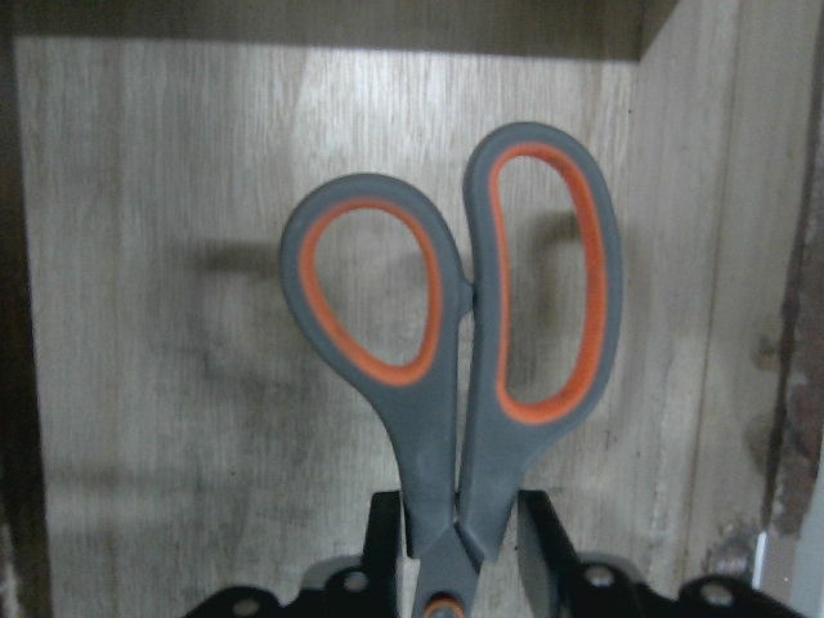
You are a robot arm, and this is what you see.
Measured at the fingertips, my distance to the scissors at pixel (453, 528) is 2 centimetres.
